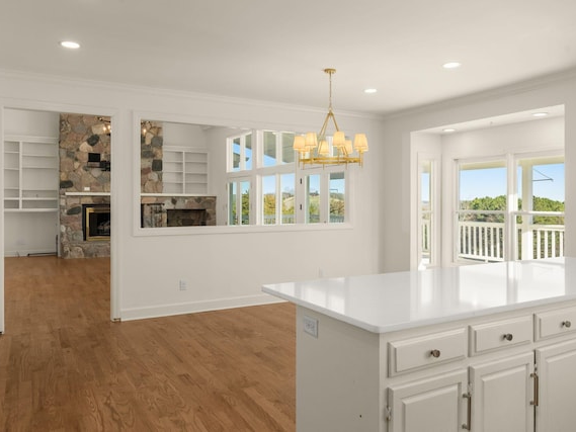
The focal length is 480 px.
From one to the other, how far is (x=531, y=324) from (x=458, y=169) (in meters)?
5.39

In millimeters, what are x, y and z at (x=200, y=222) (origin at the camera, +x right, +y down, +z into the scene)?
(-1950, 137, 10705)

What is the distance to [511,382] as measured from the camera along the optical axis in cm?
207

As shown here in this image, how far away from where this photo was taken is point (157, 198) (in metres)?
10.6

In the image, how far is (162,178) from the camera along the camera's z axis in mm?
10800

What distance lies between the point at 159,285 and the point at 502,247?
4562mm

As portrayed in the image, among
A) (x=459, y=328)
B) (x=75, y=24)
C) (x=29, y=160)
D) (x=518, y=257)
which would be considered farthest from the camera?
(x=29, y=160)

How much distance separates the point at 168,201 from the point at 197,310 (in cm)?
555

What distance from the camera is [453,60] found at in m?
4.26

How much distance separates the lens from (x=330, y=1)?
3.06 metres

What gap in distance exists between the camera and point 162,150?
1076cm

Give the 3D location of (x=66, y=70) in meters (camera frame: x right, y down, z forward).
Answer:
(-2.10, -1.38, 4.53)

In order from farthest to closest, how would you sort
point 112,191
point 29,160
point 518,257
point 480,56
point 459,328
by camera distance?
point 29,160 → point 518,257 → point 112,191 → point 480,56 → point 459,328

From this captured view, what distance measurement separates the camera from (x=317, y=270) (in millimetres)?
6406

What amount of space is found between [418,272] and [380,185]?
14.1ft

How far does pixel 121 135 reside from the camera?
5084 mm

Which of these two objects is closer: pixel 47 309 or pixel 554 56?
pixel 554 56

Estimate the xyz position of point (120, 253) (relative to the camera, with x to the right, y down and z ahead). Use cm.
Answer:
(-178, 40, 510)

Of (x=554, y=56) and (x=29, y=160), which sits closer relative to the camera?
(x=554, y=56)

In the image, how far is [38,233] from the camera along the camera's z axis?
10.6 meters

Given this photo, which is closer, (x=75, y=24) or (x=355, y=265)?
(x=75, y=24)

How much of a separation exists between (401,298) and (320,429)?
658mm

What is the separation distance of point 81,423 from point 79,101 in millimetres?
3323
